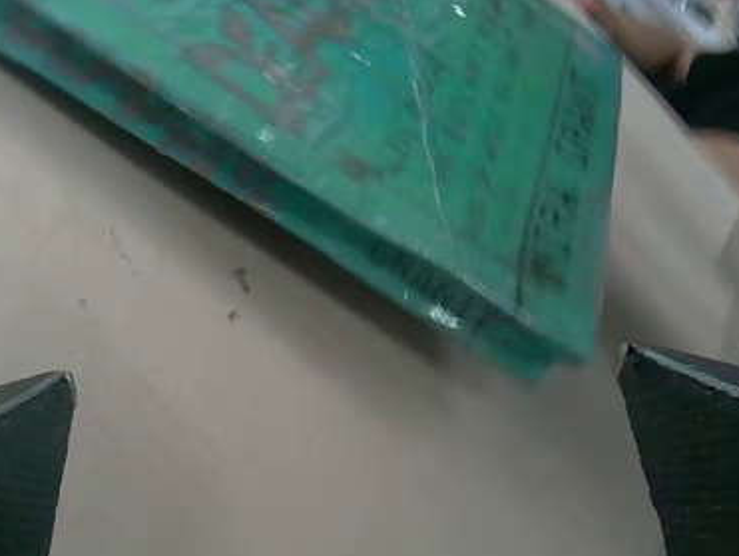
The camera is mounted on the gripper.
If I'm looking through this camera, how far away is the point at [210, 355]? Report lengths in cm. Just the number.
17.1
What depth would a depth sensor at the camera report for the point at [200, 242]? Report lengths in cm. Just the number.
18.9
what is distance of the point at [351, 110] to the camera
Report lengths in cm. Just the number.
21.3
